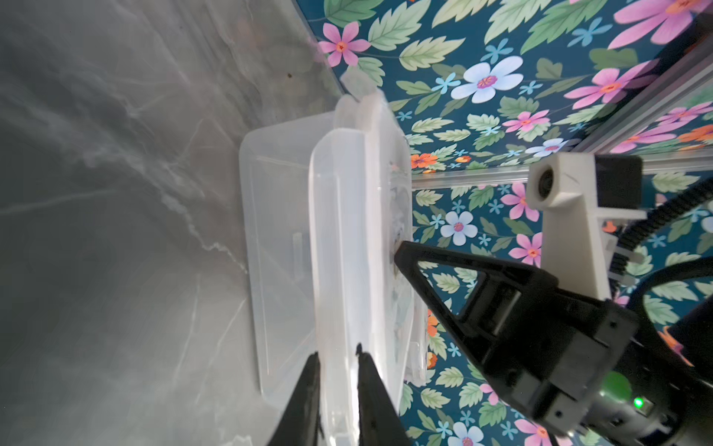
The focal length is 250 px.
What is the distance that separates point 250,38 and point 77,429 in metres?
0.183

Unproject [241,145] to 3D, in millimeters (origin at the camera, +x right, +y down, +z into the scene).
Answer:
(-60, -43, 143)

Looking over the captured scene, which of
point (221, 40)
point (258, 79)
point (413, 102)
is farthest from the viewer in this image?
point (413, 102)

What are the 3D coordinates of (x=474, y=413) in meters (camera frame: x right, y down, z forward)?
(0.314, 0.426, 0.598)

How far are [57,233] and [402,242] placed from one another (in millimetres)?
151

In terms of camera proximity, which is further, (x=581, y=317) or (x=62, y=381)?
(x=581, y=317)

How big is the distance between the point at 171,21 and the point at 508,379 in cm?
21.1

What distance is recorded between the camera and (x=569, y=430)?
0.364 ft

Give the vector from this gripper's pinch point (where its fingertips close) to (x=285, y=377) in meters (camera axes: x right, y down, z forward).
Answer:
(-0.042, 0.050, 0.081)

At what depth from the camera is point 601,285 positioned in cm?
12.5

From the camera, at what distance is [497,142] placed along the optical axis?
0.504m

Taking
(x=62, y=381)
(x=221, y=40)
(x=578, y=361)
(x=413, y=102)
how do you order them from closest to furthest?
(x=62, y=381) → (x=578, y=361) → (x=221, y=40) → (x=413, y=102)

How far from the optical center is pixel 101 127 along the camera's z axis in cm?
8.3

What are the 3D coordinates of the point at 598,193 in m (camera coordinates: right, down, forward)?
(0.138, -0.016, 0.135)

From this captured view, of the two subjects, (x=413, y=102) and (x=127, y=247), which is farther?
(x=413, y=102)

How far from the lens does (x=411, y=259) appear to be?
15.8 centimetres

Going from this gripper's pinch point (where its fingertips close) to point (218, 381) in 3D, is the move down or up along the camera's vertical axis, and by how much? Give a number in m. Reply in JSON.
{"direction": "down", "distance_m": 0.025}

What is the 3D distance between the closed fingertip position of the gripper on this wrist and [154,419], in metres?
0.078

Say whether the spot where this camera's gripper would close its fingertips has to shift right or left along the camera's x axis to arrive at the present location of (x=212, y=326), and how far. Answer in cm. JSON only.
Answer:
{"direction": "left", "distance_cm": 6.6}

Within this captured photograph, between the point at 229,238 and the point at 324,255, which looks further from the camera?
the point at 229,238

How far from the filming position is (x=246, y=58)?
5.83 inches

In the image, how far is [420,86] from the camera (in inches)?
13.67

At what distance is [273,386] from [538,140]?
0.599 metres

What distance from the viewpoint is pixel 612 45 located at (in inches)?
11.20

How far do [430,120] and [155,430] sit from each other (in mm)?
467

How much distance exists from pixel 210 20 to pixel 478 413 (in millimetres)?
803

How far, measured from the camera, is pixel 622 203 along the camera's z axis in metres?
0.133
